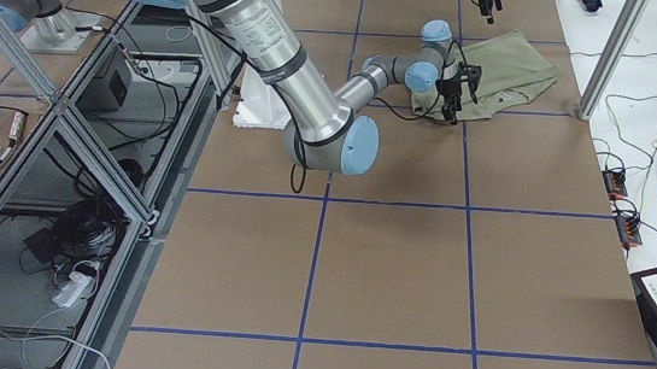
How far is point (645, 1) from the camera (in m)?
1.104
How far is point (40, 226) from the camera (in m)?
2.070
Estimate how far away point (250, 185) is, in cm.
128.6
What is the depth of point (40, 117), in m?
1.486
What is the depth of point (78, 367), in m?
1.730
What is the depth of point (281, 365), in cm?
99.3
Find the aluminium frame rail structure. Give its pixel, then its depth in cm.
(91, 168), 175.9 cm
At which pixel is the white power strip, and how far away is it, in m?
(70, 292), 1.855 m
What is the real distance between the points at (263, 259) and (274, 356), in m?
0.256
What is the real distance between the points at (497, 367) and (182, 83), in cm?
246.6
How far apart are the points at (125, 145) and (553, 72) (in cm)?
212.9
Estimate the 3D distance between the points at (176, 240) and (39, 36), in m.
1.202
